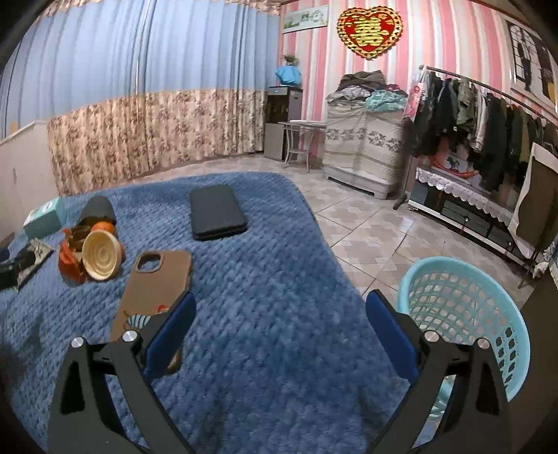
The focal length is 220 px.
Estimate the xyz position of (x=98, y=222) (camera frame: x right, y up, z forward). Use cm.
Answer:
(-27.7, 1.1, 24.1)

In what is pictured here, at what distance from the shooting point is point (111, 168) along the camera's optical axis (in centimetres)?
172.5

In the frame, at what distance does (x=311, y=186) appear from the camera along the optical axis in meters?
1.99

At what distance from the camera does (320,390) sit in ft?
0.42

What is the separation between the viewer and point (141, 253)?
229mm

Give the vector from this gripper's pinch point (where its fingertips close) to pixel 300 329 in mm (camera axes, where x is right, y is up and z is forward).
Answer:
(17, -52, 46)

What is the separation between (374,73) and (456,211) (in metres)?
1.52

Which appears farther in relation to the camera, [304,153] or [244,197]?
[304,153]

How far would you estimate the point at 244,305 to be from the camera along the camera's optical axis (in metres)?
0.20

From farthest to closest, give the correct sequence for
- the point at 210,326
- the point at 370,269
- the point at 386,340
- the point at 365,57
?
the point at 365,57 > the point at 370,269 > the point at 210,326 > the point at 386,340

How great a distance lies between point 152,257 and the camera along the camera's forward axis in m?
0.23

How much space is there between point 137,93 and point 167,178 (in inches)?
42.10

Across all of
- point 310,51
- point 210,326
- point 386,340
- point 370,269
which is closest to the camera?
point 386,340

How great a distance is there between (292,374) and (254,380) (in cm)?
3.0

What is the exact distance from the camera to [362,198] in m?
1.84

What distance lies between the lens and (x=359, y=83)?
1.59 meters

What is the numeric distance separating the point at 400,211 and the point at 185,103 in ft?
8.39

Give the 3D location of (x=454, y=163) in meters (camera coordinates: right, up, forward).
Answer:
(1.721, 0.651, 1.523)

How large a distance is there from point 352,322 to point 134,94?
8.462ft

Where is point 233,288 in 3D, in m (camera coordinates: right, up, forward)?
(-0.049, -0.062, 0.216)

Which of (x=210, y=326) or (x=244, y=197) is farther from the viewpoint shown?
(x=244, y=197)

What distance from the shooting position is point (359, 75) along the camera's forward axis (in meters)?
1.58

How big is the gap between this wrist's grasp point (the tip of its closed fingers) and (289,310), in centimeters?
7.8

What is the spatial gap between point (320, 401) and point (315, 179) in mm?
2213

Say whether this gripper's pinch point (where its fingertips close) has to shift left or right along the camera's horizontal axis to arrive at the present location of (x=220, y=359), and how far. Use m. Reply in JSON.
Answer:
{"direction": "left", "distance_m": 0.050}

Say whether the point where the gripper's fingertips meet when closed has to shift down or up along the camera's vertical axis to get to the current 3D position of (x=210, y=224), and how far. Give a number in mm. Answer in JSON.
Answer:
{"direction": "up", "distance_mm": 43}

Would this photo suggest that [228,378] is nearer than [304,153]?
Yes
